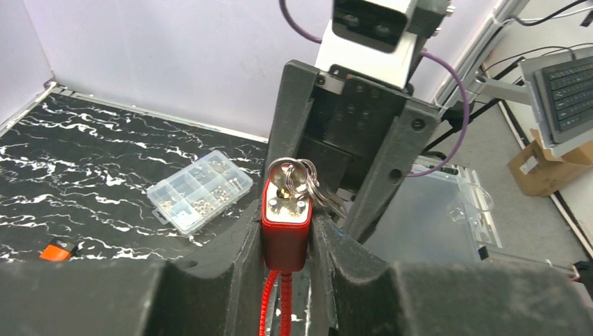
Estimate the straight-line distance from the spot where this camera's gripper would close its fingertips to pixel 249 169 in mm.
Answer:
658

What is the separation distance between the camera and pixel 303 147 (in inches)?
8.36

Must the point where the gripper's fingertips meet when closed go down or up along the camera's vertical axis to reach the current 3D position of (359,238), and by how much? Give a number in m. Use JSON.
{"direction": "down", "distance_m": 0.021}

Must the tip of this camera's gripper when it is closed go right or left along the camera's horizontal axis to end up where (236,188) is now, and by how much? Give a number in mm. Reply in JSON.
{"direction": "left", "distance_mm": 128}

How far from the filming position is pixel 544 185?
2.107 metres

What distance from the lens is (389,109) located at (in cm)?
18.4

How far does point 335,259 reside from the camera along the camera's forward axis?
77mm

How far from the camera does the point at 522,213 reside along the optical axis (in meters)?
2.047

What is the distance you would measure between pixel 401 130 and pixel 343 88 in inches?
1.70

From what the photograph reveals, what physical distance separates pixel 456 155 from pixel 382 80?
2.471m

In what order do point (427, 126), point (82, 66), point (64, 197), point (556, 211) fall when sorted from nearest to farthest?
point (427, 126) < point (64, 197) < point (82, 66) < point (556, 211)

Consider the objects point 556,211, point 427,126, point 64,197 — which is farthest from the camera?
point 556,211

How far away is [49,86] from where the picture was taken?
2.795ft

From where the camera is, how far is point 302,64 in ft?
0.603

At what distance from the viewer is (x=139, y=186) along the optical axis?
0.698 metres

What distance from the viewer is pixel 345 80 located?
0.187m

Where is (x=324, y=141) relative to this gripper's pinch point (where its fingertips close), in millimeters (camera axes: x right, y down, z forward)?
(25, -38, 59)

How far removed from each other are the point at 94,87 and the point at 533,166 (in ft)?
8.682

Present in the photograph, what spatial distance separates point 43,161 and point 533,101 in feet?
3.402

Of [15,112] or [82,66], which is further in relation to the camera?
[82,66]

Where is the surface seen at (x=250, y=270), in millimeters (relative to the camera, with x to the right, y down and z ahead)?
(-12, 31, 93)

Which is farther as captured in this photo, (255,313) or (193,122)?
(193,122)

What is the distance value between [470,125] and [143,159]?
2729 mm

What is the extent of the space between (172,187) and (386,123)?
0.589 m

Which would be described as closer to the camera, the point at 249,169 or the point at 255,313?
the point at 255,313

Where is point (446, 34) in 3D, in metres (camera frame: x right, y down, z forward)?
(0.339, -0.297, 0.652)

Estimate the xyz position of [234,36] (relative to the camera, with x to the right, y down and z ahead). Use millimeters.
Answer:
(-132, -315, 705)
